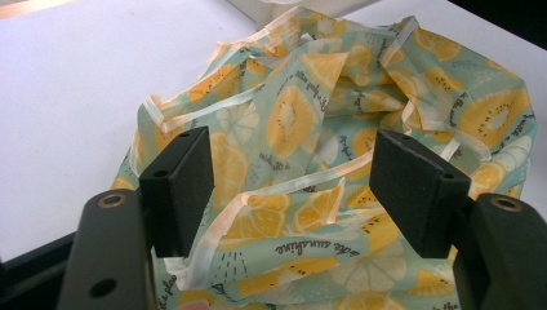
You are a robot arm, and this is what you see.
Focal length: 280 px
Operator: the point at (437, 289) further from lens than the point at (234, 288)
Options: No | Yes
Robot: Yes
Operator: Hey, which is nearer the camera, the point at (231, 26) or the point at (519, 246)?
Options: the point at (231, 26) | the point at (519, 246)
Robot: the point at (519, 246)
Operator: Would the point at (57, 227) be more than 10cm from the camera in this shot?
Options: No | Yes
Robot: Yes
Operator: Find the distance between the point at (111, 92) and the camera.
Options: 58.3cm | 38.1cm | 89.2cm | 24.9cm
Robot: 24.9cm
Operator: Range to the point at (514, 176)?
Options: 9.4cm | 15.8cm
Robot: 15.8cm
